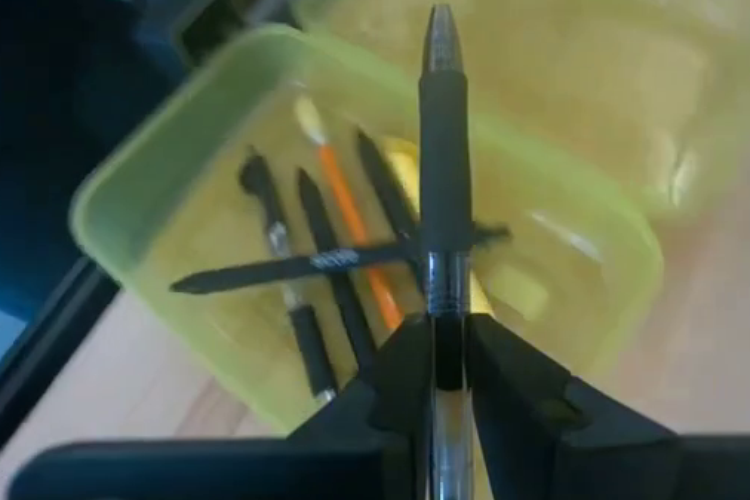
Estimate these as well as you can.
Looking through the camera, the slim black pen seen at (x=437, y=190) is about 0.101 m away.
The lateral shift required before the jaws line up with the slim black pen seen at (x=437, y=190) is 0.003 m to the left.
